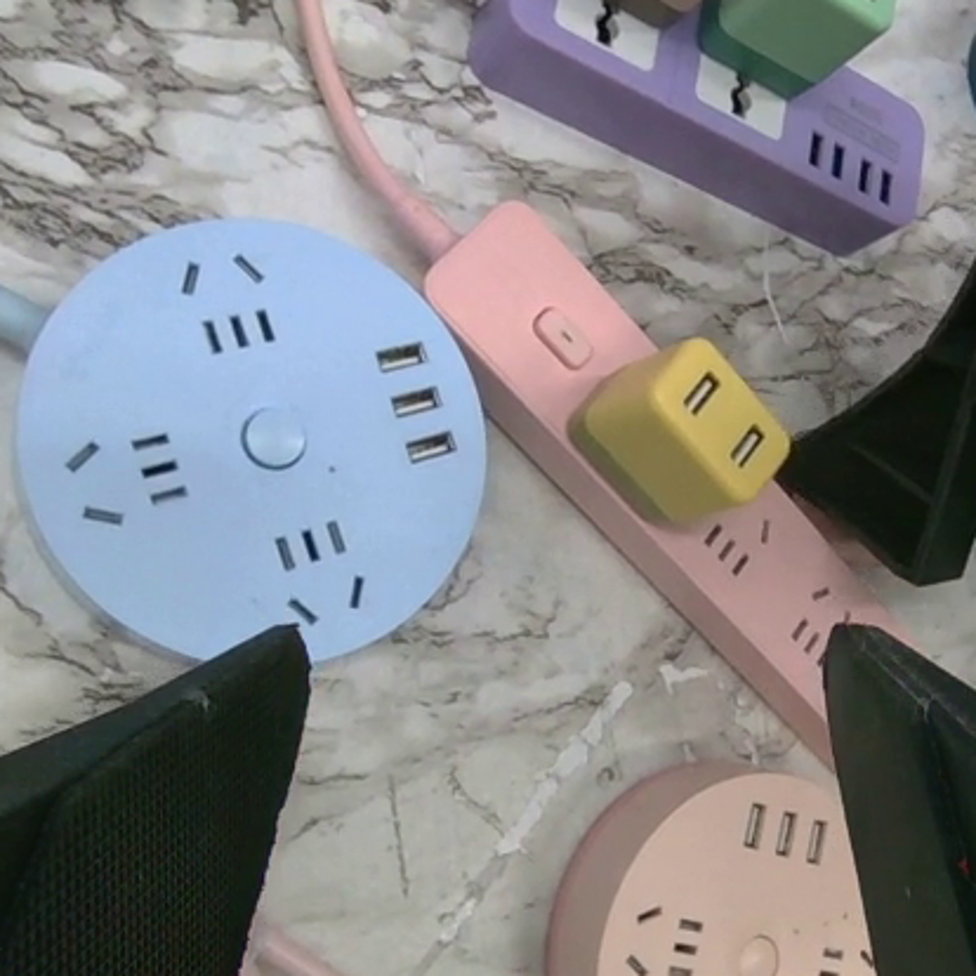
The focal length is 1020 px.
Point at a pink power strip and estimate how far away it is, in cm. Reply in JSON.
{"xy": [748, 571], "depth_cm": 30.6}
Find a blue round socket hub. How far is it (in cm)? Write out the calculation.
Position in the image: (248, 411)
Endpoints: (17, 439), (484, 439)
Size in pixels = 484 - 17 = 467 px
Real size ≈ 10.6 cm
Depth = focal length · real size / size in pixels = 1020 · 10.6 / 467 = 23.2 cm
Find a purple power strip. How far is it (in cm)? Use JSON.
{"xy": [809, 159], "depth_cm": 33.5}
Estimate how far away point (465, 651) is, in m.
0.289
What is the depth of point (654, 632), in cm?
32.0
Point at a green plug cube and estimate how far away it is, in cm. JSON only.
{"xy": [802, 5], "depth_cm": 28.8}
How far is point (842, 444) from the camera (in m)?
0.314
